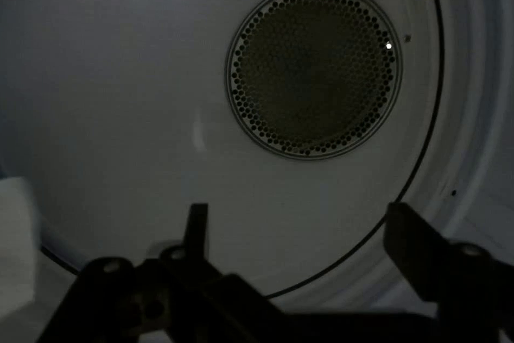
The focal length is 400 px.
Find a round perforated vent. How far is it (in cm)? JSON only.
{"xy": [311, 72], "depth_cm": 47.0}
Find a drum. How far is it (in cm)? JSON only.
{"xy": [478, 69], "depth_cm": 41.1}
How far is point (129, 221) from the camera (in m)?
0.50
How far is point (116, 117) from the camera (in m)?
0.47
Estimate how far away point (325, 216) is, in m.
0.51
